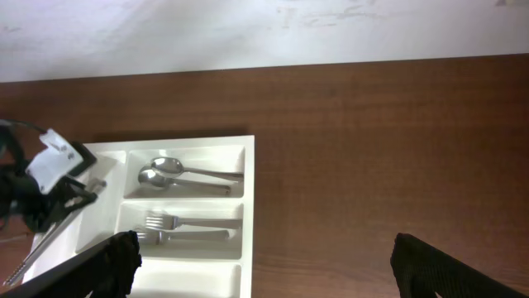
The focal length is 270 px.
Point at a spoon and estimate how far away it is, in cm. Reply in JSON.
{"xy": [166, 165], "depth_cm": 54.3}
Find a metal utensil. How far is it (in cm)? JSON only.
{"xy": [151, 237], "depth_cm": 52.0}
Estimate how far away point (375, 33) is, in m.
0.494
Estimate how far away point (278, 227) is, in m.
0.491
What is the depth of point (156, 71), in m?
0.649
